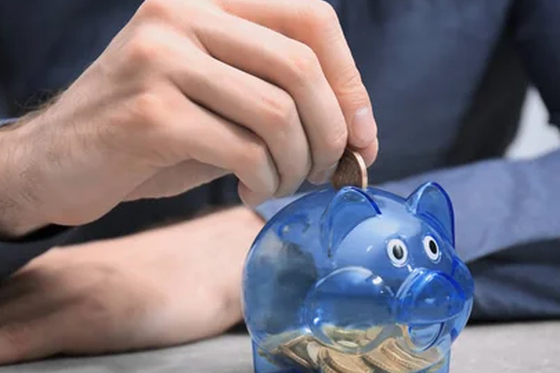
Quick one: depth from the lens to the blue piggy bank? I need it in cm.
About 64.4 cm.

